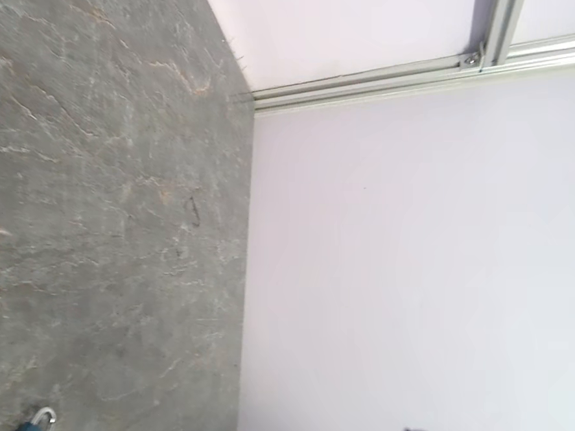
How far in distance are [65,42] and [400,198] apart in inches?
23.58

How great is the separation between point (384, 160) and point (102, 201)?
22.20 inches

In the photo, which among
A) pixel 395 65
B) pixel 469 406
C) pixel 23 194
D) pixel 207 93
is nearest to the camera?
pixel 23 194

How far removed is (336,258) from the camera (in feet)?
2.49

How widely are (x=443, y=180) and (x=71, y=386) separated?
2.143ft

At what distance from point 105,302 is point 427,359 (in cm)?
51.5

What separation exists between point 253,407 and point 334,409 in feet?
0.40

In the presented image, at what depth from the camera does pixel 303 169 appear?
2.682 feet

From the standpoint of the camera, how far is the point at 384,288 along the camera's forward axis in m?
0.74

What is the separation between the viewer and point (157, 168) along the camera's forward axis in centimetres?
44.6

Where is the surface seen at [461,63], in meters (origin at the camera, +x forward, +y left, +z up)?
(0.818, -0.274, 0.237)

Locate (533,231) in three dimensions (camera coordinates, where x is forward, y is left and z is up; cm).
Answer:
(74.5, -34.3, -2.1)

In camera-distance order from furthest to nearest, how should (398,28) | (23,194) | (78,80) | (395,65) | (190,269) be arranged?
(395,65)
(398,28)
(190,269)
(78,80)
(23,194)

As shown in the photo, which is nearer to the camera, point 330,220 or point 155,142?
point 155,142

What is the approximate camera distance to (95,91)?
0.34 m

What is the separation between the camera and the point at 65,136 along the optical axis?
30.3cm

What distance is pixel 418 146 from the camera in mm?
813

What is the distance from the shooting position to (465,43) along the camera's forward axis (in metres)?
0.81

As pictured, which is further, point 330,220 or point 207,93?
point 330,220

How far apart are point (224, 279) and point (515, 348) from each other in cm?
40.9

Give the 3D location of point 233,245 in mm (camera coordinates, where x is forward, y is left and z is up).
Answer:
(683, 87, -44)

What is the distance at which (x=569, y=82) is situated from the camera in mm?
809

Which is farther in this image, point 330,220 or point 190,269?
point 330,220
